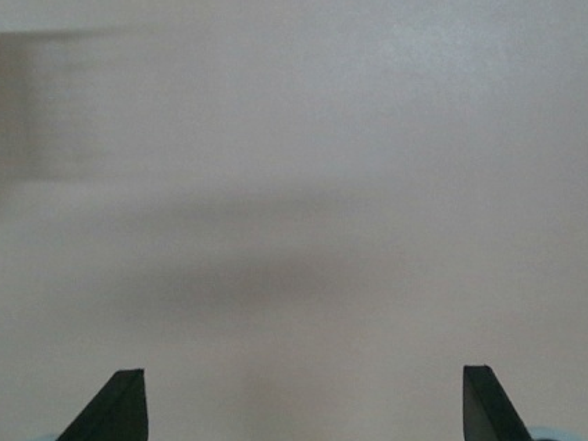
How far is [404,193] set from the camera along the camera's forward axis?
624mm

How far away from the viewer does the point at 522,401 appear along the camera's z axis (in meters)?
0.66

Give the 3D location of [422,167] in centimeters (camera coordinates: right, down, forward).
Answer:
(15.0, -6.3, 61.6)

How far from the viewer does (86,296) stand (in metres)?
0.69

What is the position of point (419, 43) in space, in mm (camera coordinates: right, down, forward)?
(143, -201, 587)

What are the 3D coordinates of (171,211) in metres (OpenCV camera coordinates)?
(-0.146, -0.012, 0.660)

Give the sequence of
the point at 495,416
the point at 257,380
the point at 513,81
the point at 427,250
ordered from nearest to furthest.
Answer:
the point at 495,416, the point at 513,81, the point at 427,250, the point at 257,380

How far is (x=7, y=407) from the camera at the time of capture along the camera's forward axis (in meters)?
0.74

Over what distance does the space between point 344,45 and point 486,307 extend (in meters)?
0.35

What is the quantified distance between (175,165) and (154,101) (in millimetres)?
78

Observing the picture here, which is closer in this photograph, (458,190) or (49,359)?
(458,190)

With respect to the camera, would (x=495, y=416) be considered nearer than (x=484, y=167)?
Yes

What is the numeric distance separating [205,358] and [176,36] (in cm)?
39.2

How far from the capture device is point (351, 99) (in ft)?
2.00

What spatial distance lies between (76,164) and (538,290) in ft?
1.89

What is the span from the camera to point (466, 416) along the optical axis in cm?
14.9

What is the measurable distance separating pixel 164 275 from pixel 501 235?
410 mm

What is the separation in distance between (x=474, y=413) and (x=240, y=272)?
54.0cm

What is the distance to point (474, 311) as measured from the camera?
64.5 centimetres

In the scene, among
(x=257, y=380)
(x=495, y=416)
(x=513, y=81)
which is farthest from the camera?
(x=257, y=380)

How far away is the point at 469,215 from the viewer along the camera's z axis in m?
0.62

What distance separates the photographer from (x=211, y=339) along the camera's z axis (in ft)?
2.26

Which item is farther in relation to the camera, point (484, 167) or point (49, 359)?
point (49, 359)
